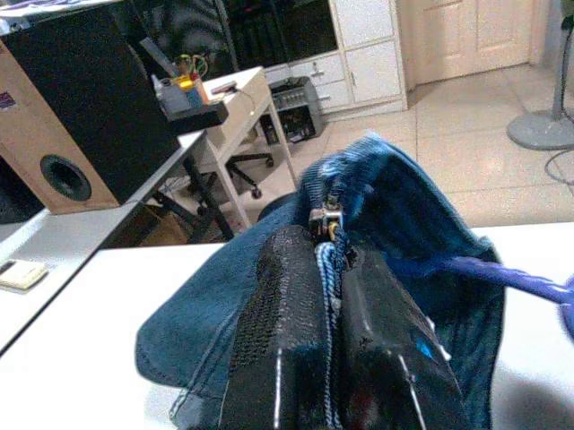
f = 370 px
What's the depth to the point at column 325, row 238?
A) 0.010 metres
B) 0.021 metres
C) 0.085 metres
D) 0.042 metres

C

Tell me which of the point at column 115, row 224 and the point at column 522, row 377 sits nearer to the lens.
A) the point at column 115, row 224
B) the point at column 522, row 377

B

Tell me how far it is between the point at column 522, row 377 and the point at column 47, row 167.
A) 0.856 metres
B) 0.459 metres

A

Say the depth of the point at column 344, row 199.
A) 0.098 metres
B) 0.031 metres
C) 0.055 metres

A

In terms of distance from the camera, does the point at column 3, row 263 exceed the point at column 308, row 298?
A) No
B) Yes

B

How far is the point at column 47, row 167 from where the picture was taken?
A) 0.152 metres
B) 0.440 metres
C) 0.259 metres
D) 0.747 metres

D

Checking: how far is the point at column 325, row 238 from the point at column 115, row 224?
A) 0.719 metres
B) 2.452 metres
C) 1.328 metres

A

The point at column 344, row 199 from the point at column 3, row 263, distance?
A) 0.243 metres
B) 0.458 metres
C) 0.864 metres

C

